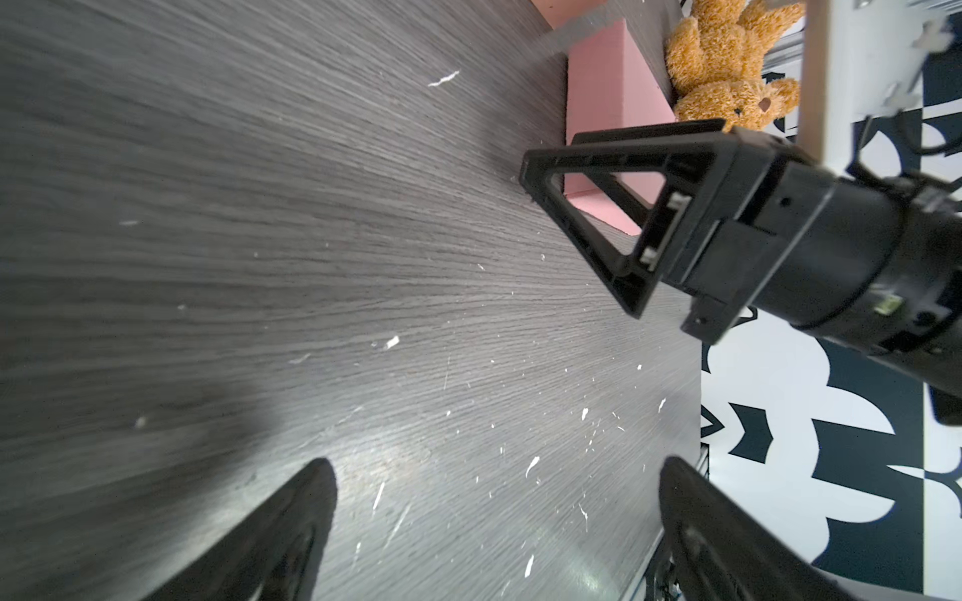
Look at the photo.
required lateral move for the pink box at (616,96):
right
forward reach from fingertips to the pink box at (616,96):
19 cm
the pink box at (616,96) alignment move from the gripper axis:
8 cm right / 9 cm up
